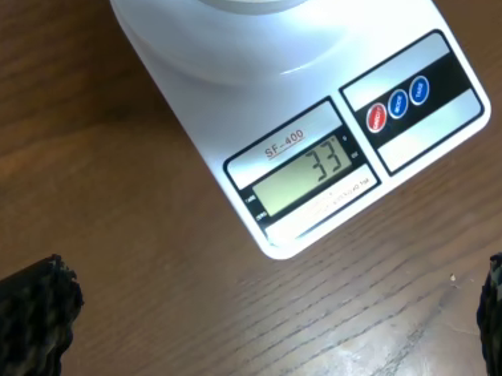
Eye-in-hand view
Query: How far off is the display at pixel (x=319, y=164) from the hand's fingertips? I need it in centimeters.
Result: approx 13.5 cm
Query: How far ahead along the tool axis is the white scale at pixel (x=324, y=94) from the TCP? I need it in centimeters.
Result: 14.4 cm.
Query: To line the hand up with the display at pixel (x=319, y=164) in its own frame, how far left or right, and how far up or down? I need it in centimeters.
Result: Right by 2.0 cm, then down by 4.0 cm.
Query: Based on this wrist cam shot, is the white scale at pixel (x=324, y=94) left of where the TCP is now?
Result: no
